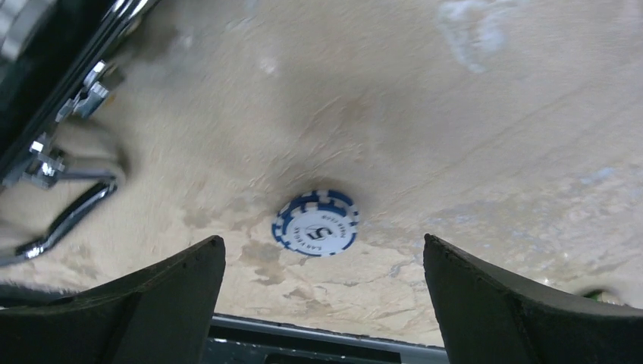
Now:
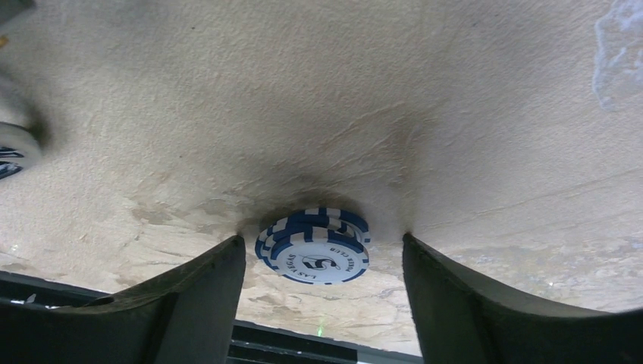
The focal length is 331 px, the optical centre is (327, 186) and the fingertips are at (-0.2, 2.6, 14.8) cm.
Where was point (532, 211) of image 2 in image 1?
[475, 163]
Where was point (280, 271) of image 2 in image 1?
[292, 246]
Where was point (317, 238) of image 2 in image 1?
[309, 207]
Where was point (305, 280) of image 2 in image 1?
[313, 252]
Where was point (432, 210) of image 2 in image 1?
[396, 178]
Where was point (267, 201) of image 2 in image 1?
[273, 192]
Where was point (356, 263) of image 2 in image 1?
[346, 228]
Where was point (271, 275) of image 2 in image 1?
[294, 265]
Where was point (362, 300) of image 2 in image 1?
[377, 282]
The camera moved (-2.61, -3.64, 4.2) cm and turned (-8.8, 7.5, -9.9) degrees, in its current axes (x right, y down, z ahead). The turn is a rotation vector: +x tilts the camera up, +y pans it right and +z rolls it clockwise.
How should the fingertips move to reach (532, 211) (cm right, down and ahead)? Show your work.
Match in image 1: (475, 163)
Lens distortion: small
Without the rotation = (475, 163) rotated by (8.8, -7.5, 9.9) degrees = (434, 135)
Parallax in x = 434 − 532 = -98 px
Pixels from centre = 434 − 327 = 107 px
Depth = (focal length × move right − pixels from centre × move ahead) / parallax = (331 × (-2.61) − 107 × 4.2) / (-98) = (-863.91 − 449.4) / (-98) = -1313.31 / (-98) = 13.4 cm
Right of the camera = (x − centre x) × depth / focal length = (532 − 327) × 13.4 / 331 = 8.3 cm
Down from the camera = (y − centre y) × depth / focal length = (211 − 186) × 13.4 / 331 = 1.0 cm
Offset = (right, down, depth) − fingertips = (8.3, 1.0, 13.4) − (-0.2, 2.6, 14.8) = (8.5, -1.6, -1.4) cm
If I closed now, would that point be between the fingertips? no
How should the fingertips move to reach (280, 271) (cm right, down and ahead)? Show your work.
Match in image 1: (292, 246)
Lens distortion: small
Without the rotation = (292, 246) rotated by (8.8, -7.5, 9.9) degrees = (243, 185)
Parallax in y = 185 − 271 = -86 px
Pixels from centre = 185 − 186 = -1 px
Depth = (focal length × move down − pixels from centre × move ahead) / parallax = (331 × (-3.64) − (-1) × 4.2) / (-86) = (-1204.84 − (-4.2)) / (-86) = -1200.64 / (-86) = 14.0 cm
Right of the camera = (x − centre x) × depth / focal length = (280 − 327) × 14.0 / 331 = -2.0 cm
Down from the camera = (y − centre y) × depth / focal length = (271 − 186) × 14.0 / 331 = 3.6 cm
Offset = (right, down, depth) − fingertips = (-2.0, 3.6, 14.0) − (-0.2, 2.6, 14.8) = (-1.8, 1.0, -0.8) cm
If I closed now, would that point be between the fingertips? yes
